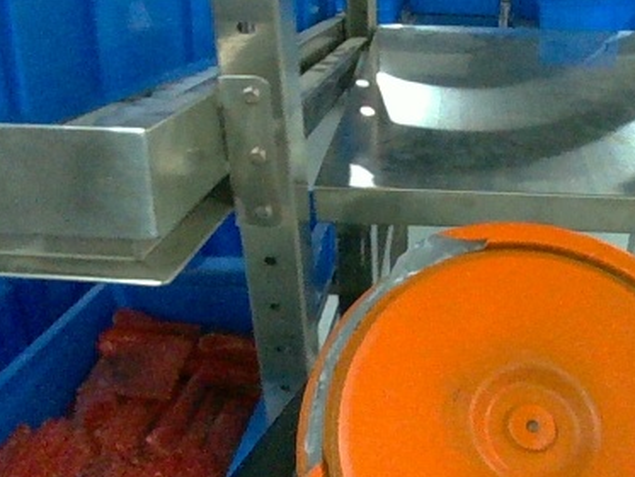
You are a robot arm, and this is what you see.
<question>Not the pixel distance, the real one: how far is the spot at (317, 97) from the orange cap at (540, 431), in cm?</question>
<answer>My estimate is 69.6 cm.</answer>
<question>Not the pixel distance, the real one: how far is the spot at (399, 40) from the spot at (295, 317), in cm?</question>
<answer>My estimate is 61.9 cm.</answer>
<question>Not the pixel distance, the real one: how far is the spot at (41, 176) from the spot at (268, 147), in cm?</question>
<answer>My estimate is 17.3 cm.</answer>
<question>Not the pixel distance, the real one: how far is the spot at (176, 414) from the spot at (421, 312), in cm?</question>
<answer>My estimate is 89.3 cm.</answer>
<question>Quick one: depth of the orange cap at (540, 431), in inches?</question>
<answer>Somewhere near 2.5 in.</answer>
